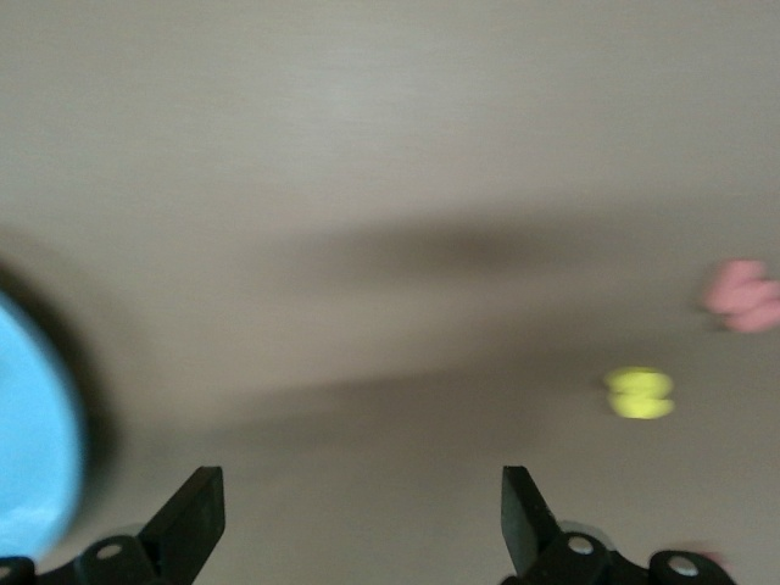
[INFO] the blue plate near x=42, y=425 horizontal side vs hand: left
